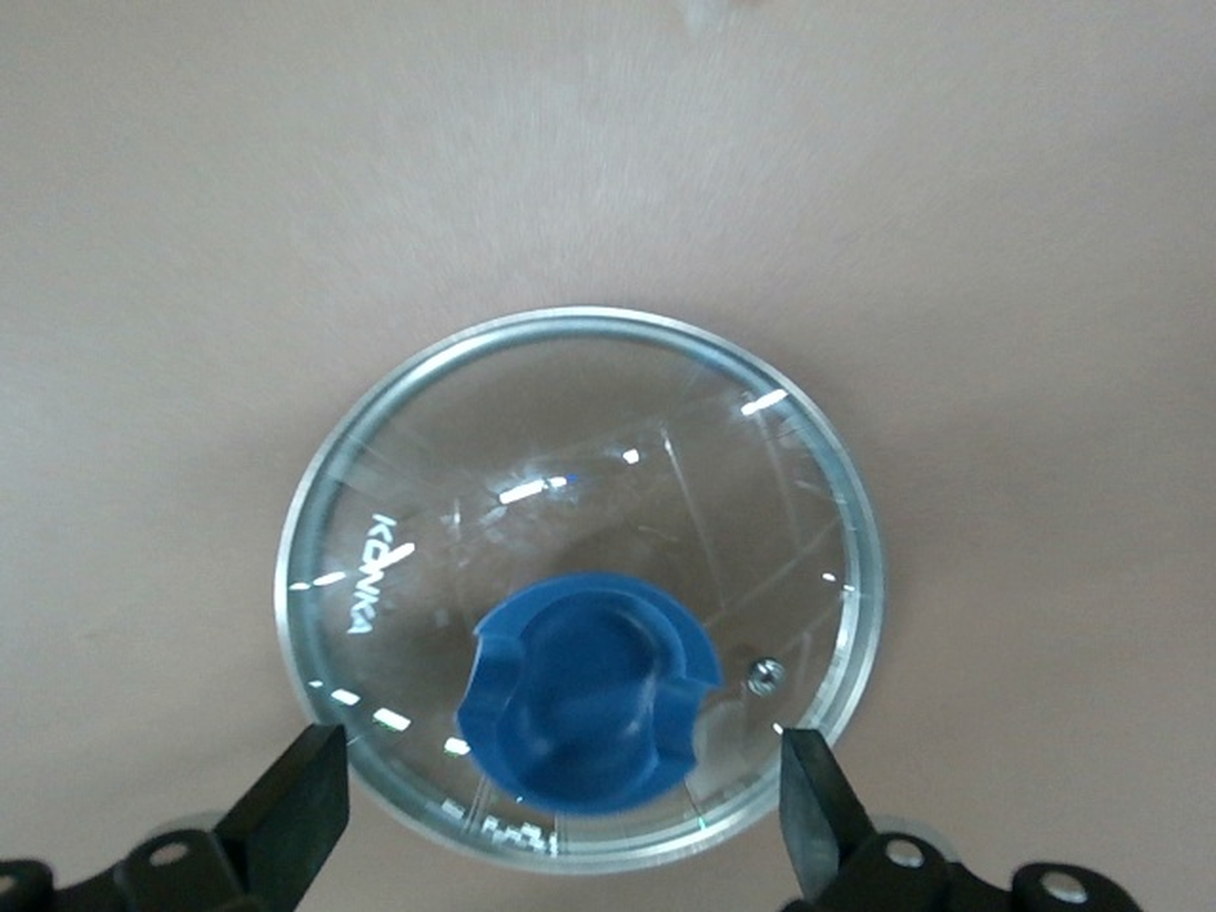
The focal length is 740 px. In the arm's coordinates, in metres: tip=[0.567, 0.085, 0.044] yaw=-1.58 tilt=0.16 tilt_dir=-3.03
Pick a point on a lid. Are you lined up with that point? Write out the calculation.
Lid: pixel (580, 561)
Going straight down, the gripper lands at: (568, 728)
Error right in the image ~ 0.002 m
Error up in the image ~ 0.021 m
Image right, in the arm's axes = (cos(yaw), sin(yaw)) = (cos(-1.58), sin(-1.58)) = (-0.009, -1.000)
Image up, in the arm's axes = (-sin(yaw), cos(yaw)) = (1.000, -0.009)
Move = error right * image right + error up * image up = 0.002 * (-0.009, -1.000) + 0.021 * (1.000, -0.009) = (0.021, -0.002) m
Goal = tip + move = (0.567, 0.085) + (0.021, -0.002) = (0.588, 0.083) m
Distance to move = sqrt(0.021**2 + (-0.002)**2) = 0.021 m
Lined up (within 0.02 m)? 0.021 >= 0.02, so no
